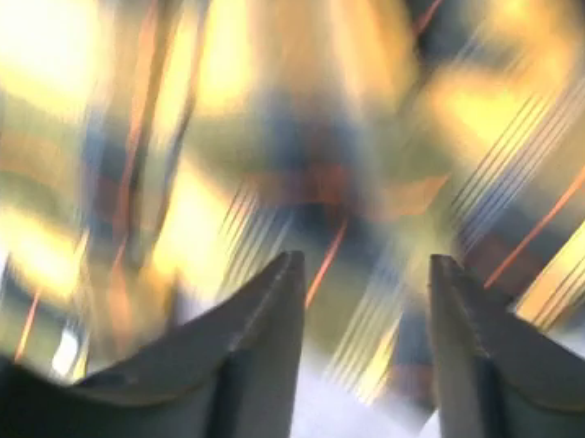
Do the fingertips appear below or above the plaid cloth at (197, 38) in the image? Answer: below
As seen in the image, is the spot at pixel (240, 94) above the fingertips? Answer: yes
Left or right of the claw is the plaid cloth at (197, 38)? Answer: left
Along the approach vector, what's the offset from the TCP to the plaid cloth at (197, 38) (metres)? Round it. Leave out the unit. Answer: 0.12
